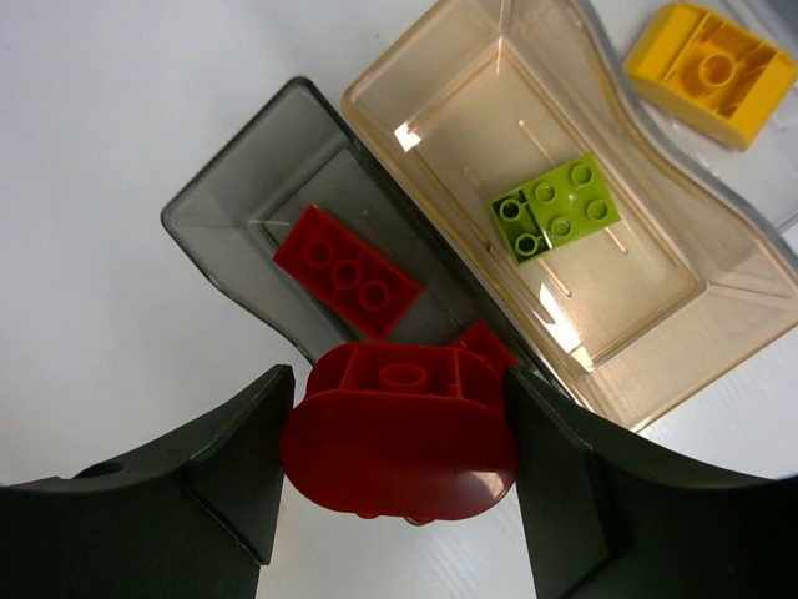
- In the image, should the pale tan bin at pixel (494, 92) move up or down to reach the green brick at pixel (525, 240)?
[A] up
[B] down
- [B] down
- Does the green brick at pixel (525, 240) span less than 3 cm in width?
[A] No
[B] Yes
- [B] Yes
